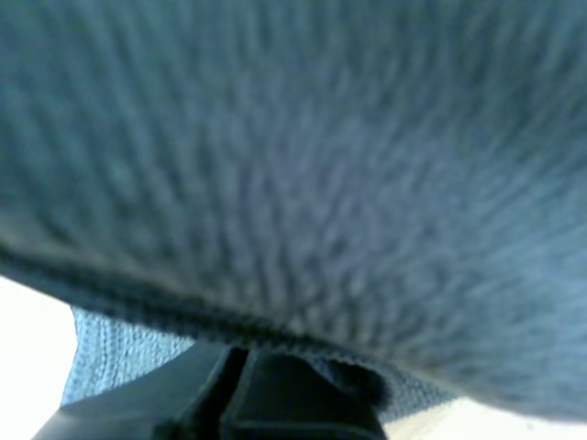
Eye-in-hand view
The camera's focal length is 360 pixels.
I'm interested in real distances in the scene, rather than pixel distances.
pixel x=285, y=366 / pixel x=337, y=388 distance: 0.6 inches
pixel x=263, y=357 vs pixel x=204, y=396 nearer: pixel x=204, y=396
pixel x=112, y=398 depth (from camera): 2.3 inches
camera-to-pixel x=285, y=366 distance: 2.9 inches
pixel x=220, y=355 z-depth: 3.1 inches
